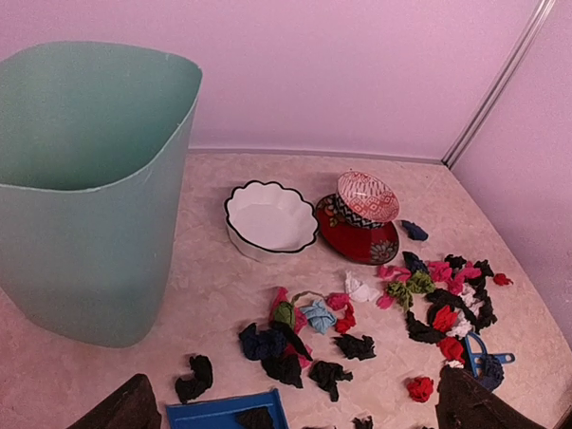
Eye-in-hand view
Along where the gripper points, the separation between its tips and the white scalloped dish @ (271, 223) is 41 cm.
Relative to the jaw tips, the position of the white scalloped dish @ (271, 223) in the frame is higher.
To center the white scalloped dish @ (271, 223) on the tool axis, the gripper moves 3 cm left and 14 cm down.
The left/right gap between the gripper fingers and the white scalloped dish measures 3 cm left.
